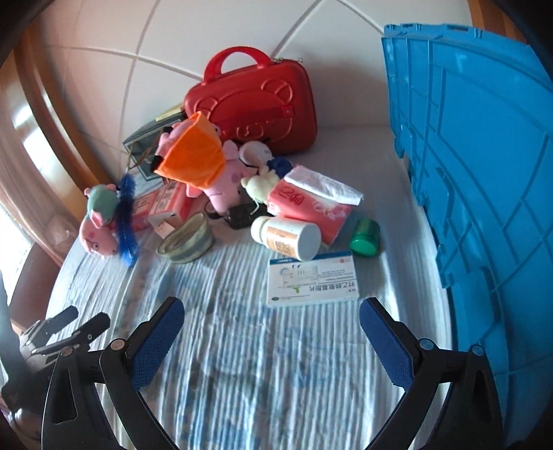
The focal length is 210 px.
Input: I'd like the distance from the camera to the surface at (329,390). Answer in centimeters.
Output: 19.1cm
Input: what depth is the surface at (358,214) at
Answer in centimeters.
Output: 33.5cm
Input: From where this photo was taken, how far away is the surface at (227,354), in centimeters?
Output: 24.8cm
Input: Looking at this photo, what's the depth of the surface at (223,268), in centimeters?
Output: 33.9cm
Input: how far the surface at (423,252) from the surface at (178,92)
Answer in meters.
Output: 0.749m
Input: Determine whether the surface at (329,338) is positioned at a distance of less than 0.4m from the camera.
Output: Yep
